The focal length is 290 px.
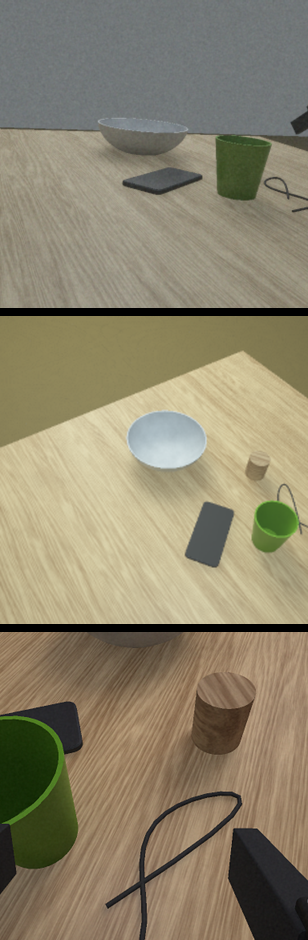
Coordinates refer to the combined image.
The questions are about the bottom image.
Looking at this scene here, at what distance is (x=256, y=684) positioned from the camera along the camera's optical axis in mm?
326

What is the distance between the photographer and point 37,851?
18.0 centimetres

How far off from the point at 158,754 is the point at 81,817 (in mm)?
93

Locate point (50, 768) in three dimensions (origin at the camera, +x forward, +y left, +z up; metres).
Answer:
(0.205, 0.076, 0.013)

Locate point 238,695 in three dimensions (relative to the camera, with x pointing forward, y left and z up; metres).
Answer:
(0.233, -0.068, 0.073)

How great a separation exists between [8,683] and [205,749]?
0.254 m

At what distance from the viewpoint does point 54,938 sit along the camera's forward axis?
0.607ft

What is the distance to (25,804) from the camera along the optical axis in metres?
0.234

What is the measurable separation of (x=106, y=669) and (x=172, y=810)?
21.5cm

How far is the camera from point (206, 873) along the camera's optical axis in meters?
0.207

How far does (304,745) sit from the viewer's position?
0.896ft

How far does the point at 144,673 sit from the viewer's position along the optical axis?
0.344m

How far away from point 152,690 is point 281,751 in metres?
0.154

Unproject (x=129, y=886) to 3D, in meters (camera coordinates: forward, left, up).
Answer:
(0.203, 0.018, -0.072)

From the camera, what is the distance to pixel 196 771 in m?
0.259

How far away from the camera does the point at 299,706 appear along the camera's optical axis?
30.4 cm
